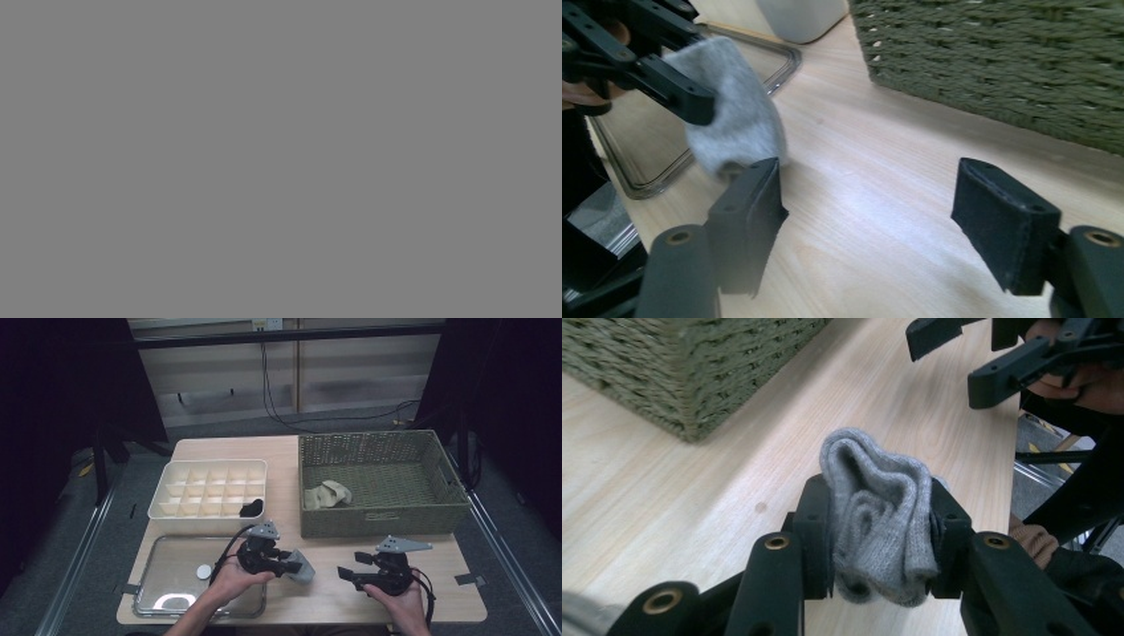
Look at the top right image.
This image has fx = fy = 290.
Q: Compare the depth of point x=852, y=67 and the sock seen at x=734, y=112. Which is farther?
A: point x=852, y=67
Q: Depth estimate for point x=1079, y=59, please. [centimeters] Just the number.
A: 11.9
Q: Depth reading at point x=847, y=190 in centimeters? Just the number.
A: 17.7
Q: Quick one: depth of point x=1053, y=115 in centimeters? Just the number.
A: 14.4
